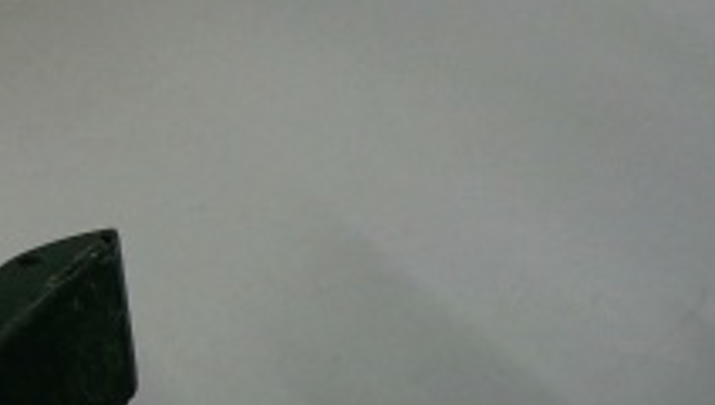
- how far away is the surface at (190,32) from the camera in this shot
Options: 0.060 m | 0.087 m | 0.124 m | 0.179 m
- 0.179 m
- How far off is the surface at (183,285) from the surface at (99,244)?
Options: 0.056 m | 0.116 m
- 0.056 m
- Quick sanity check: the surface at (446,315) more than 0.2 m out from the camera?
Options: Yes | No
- No
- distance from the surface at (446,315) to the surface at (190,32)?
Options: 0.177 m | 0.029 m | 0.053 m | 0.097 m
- 0.097 m
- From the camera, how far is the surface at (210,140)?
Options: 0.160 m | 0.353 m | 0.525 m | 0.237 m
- 0.160 m
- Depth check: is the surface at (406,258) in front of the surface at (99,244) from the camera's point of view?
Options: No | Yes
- No
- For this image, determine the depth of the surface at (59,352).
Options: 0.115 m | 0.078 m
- 0.078 m
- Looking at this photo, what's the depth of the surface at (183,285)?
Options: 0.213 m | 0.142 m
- 0.142 m
